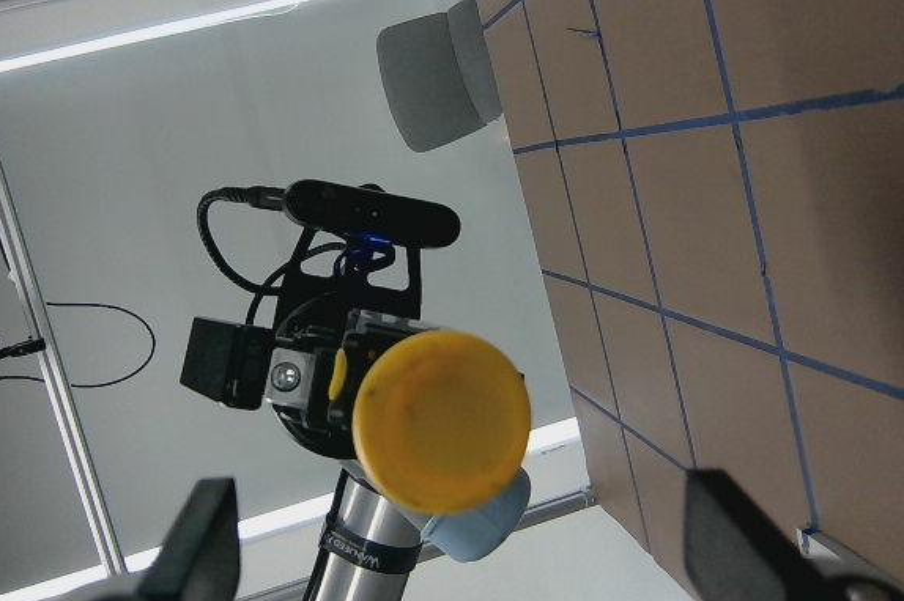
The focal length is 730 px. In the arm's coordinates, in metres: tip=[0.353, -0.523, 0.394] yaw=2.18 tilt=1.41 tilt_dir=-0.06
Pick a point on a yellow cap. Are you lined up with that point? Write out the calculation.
Yellow cap: pixel (440, 424)
Where the gripper would land if lowered vertically: right of the image
Offset right in the image ≈ -0.012 m
Offset up in the image ≈ 0.011 m
Image right, in the arm's axes = (cos(yaw), sin(yaw)) = (cos(2.18), sin(2.18)) = (-0.572, 0.820)
Image up, in the arm's axes = (-sin(yaw), cos(yaw)) = (-0.820, -0.572)
Move = offset right · image right + offset up · image up = -0.012 · (-0.572, 0.820) + 0.011 · (-0.820, -0.572) = (-0.002, -0.016) m
New position = tip + move = (0.353, -0.523) + (-0.002, -0.016) = (0.351, -0.539) m
Distance to move = √((-0.002)² + (-0.016)²) = 0.016 m
Lined up (within 0.02 m)? 0.016 < 0.02, so yes
